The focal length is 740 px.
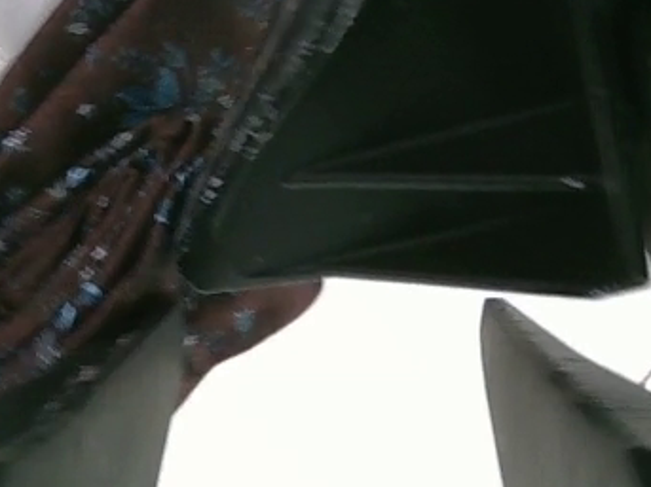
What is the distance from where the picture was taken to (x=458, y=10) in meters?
0.078

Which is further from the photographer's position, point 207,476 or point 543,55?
point 207,476

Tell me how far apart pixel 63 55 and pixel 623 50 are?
0.107 meters

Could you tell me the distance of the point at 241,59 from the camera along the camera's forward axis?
150mm

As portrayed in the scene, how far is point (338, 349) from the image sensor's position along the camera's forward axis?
8.40 inches

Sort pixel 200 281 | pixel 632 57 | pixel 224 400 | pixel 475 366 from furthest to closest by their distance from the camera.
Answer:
1. pixel 475 366
2. pixel 224 400
3. pixel 200 281
4. pixel 632 57

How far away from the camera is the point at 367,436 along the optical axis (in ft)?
0.765

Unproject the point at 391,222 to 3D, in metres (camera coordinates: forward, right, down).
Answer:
(0.107, 0.010, -0.003)

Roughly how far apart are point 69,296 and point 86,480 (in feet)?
0.190

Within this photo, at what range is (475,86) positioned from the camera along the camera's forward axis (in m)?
0.085

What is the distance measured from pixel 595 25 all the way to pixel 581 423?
4.7 cm

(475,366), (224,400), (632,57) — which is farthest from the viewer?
(475,366)

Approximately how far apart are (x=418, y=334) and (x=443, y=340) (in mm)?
12

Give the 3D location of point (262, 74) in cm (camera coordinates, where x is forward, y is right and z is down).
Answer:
(9.3, -0.8, -2.2)

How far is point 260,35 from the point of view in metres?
0.150

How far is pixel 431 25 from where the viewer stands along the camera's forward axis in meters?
0.080

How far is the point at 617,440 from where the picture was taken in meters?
0.078

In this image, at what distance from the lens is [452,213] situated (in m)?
0.103

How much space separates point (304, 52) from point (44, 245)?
84 millimetres

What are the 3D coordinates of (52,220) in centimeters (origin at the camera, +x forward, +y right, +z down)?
(14.6, -5.5, -0.5)

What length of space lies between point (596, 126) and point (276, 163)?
0.043 metres

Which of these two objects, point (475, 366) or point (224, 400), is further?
point (475, 366)

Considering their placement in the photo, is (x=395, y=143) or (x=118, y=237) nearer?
(x=395, y=143)
